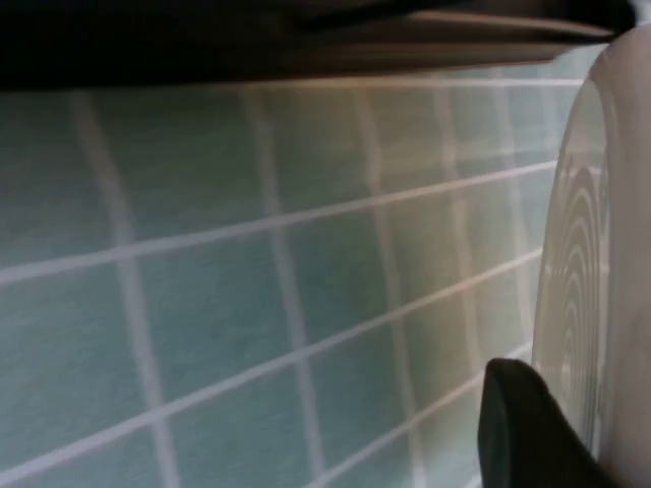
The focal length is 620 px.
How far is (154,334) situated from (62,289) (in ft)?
0.09

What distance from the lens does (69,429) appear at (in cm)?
15.7

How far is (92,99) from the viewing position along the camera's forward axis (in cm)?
16.3

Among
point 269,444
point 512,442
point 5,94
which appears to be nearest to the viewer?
point 512,442

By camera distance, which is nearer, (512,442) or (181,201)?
(512,442)

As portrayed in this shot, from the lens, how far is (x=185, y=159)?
18.1cm

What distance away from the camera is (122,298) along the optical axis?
16.7 centimetres

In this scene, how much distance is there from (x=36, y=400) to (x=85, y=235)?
0.04 m

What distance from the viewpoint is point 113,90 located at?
0.548 ft

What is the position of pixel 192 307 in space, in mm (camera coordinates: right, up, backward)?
(-40, -17, -182)

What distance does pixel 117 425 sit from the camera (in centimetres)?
16.6

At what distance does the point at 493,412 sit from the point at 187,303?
10.4cm

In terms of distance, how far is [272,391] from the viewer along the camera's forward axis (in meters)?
0.20

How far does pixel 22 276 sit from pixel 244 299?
0.07 meters

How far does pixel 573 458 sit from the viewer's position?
0.08 meters

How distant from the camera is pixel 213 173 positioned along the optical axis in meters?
0.19

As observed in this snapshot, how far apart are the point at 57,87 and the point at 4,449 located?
0.09 metres

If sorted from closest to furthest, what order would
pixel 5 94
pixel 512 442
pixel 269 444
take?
pixel 512 442
pixel 5 94
pixel 269 444

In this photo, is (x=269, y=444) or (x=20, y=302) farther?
(x=269, y=444)

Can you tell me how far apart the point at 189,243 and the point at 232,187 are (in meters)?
0.02

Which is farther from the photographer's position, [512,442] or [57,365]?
[57,365]

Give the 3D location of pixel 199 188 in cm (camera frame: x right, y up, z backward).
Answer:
(-3.8, 1.8, -18.4)

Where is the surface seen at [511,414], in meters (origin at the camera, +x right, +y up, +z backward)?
(0.027, -0.024, -0.092)
